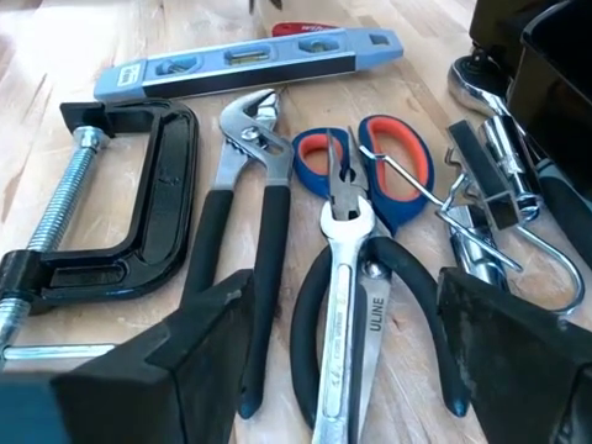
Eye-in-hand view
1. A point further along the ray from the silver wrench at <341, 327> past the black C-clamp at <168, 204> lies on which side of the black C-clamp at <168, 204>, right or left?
left
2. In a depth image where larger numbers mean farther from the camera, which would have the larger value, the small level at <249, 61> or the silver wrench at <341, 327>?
the small level
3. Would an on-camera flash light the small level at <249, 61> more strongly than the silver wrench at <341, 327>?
no
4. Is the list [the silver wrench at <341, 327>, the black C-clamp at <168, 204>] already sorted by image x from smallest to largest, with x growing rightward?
no
